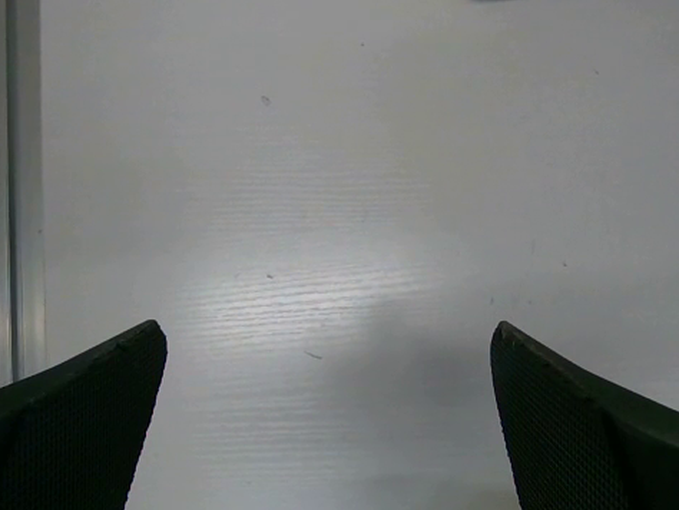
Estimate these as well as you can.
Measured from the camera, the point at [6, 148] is 38 cm away.
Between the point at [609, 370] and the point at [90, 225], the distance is 34 cm.
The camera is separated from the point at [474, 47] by 37 cm.
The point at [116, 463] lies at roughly 12 cm from the camera.
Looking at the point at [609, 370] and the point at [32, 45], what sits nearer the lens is the point at [609, 370].
